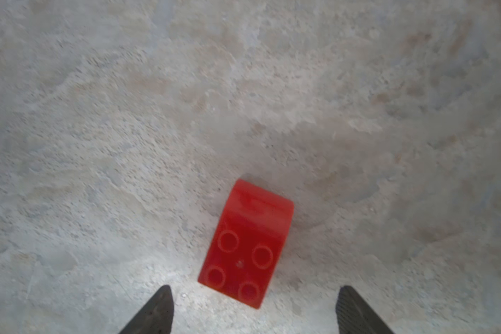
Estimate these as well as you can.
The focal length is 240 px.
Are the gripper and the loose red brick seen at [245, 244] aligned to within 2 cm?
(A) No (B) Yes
B

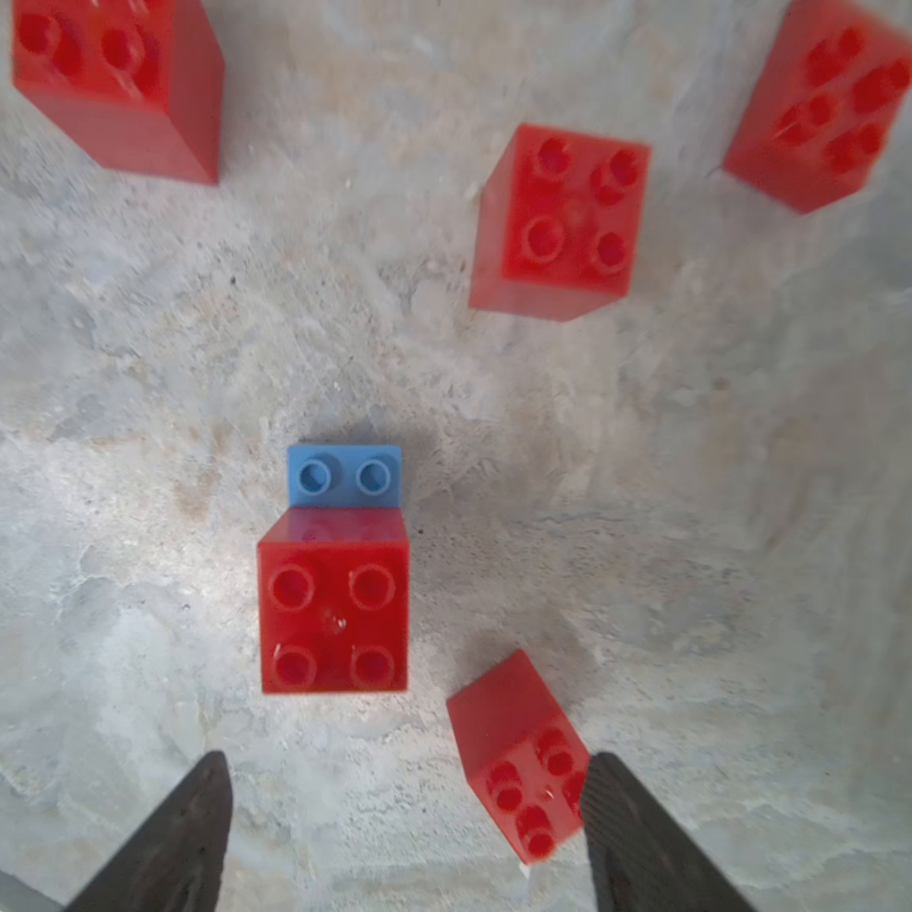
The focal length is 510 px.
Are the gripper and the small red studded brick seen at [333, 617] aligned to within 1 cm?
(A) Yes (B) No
B

